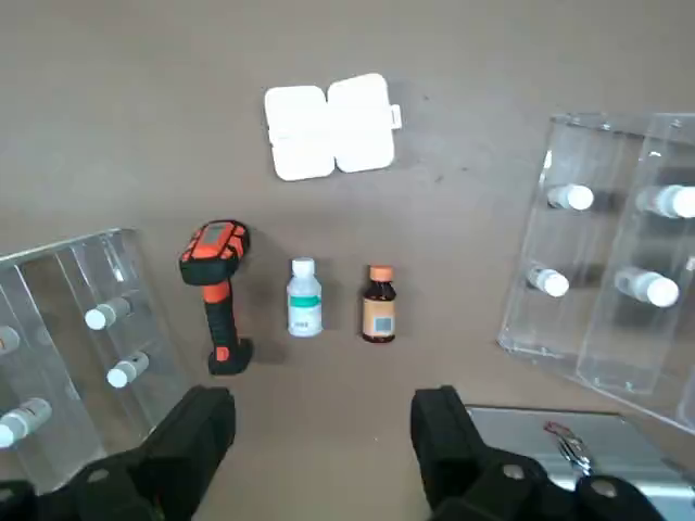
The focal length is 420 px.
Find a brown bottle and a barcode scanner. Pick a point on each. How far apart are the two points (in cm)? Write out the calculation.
Brown bottle: at (380, 293), depth ≈ 54.4 cm
Barcode scanner: at (218, 246), depth ≈ 49.1 cm
Difference across the image ≈ 20.1 cm
Depth difference = 54.4 − 49.1 = 5.3 cm
Total distance = √(difference across the image² + depth difference²) = √(20.1² + 5.3²) = 20.8 cm
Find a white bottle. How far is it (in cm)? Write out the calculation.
Pixel: (302, 288)
Opposite edges: (303, 257), (305, 336)
Apparent span = √((305 − 303)² + (336 − 257)²) = 79 px
Real span ≈ 10.3 cm
Distance from the camera = focal length × real span ÷ apparent span = 420 × 10.3 ÷ 79 = 54.8 cm
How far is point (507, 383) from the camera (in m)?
0.598
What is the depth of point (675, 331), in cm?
56.5
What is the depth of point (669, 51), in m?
0.508
